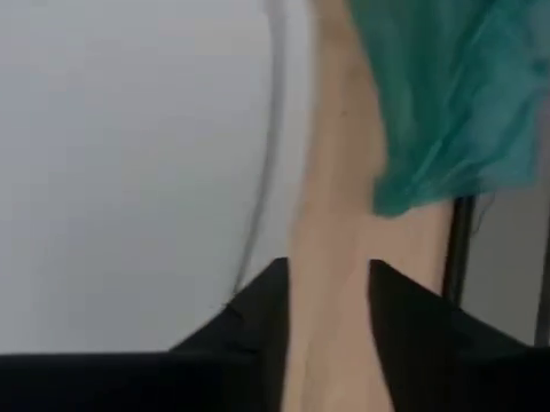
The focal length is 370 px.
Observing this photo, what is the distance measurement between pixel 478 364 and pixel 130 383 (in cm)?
4.5

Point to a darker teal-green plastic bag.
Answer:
[470, 103]

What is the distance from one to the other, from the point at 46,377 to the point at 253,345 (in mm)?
30

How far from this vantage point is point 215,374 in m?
0.037

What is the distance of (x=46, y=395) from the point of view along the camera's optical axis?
38mm

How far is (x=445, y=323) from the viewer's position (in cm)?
6.4

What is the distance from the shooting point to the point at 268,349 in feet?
0.216

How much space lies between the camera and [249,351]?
0.057 meters

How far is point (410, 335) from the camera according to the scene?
0.234ft

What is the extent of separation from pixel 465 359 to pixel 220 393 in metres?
0.036

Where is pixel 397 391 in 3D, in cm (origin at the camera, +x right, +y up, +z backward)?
(2.7, -4.1, -7.9)

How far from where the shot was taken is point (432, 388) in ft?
0.207

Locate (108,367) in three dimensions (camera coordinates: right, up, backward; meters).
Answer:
(-0.016, -0.016, -0.036)

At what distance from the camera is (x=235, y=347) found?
5.8 centimetres
